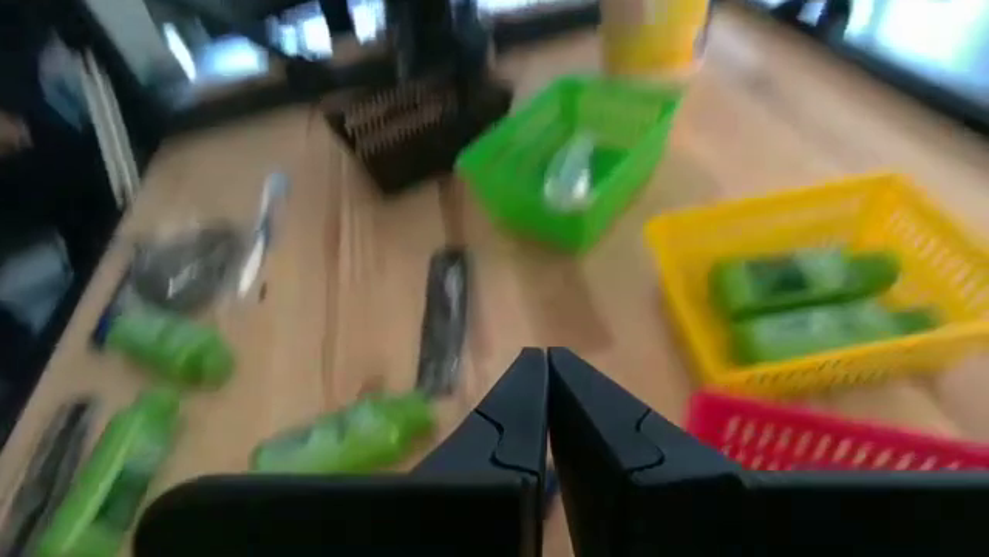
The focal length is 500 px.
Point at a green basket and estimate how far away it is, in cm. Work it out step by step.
Pixel: (615, 109)
Edges: (502, 223), (642, 83)
Apparent span = √((642 - 502)² + (223 - 83)²) = 198 px
Real span ≈ 16.0 cm
Distance from the camera = focal length × real span / apparent span = 500 × 16.0 / 198 = 40.4 cm
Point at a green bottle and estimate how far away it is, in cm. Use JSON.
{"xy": [95, 515], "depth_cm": 25.4}
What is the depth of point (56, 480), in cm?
29.8
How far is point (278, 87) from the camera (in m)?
0.614
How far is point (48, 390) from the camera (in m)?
0.354
